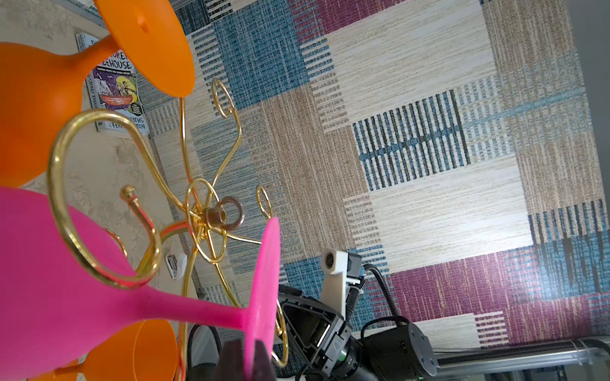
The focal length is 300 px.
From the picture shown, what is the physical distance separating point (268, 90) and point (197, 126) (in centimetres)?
20.8

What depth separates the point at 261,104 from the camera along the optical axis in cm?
74.0

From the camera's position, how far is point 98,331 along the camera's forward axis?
0.308ft

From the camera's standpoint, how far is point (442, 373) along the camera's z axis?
0.816 m

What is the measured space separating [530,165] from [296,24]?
0.586 meters

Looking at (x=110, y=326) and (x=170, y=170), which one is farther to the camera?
(x=170, y=170)

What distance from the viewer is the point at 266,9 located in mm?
705

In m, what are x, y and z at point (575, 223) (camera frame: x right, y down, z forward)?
(0.557, 0.066, 0.768)

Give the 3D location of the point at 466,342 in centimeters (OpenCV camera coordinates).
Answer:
(38.2, 34.9, 83.3)

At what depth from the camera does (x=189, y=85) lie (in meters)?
0.159

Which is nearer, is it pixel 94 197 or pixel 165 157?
pixel 94 197

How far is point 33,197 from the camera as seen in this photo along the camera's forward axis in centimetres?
9.7

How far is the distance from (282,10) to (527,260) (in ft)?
2.545

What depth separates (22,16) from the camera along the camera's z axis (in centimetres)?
40.7

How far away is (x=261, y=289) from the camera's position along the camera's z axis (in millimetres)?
100

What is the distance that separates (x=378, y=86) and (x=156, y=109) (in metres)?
0.569

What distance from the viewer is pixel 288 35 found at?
0.714m

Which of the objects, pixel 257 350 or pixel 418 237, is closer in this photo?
pixel 257 350

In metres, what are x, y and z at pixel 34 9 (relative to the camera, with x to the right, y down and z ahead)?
(-0.478, -0.303, 0.436)

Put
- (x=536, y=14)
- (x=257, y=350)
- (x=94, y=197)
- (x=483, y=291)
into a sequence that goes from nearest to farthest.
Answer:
(x=257, y=350)
(x=94, y=197)
(x=536, y=14)
(x=483, y=291)

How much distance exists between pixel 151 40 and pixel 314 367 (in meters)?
0.361

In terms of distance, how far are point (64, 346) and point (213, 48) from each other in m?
0.760

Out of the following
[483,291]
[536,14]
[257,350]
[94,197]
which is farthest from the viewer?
[483,291]
